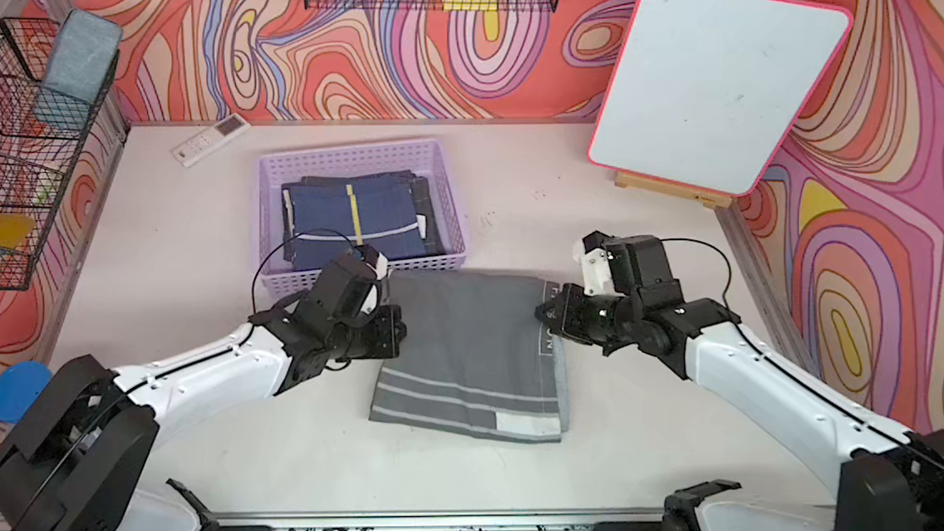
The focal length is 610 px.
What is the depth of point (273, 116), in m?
1.251
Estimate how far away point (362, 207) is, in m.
1.052
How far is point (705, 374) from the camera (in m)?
0.590
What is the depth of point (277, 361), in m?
0.594
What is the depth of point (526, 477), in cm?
82.8
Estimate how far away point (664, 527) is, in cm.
68.7
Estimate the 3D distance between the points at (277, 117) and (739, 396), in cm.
94.3
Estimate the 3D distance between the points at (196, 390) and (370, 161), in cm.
65.0
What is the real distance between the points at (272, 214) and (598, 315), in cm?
57.4
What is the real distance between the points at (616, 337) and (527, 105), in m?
0.625
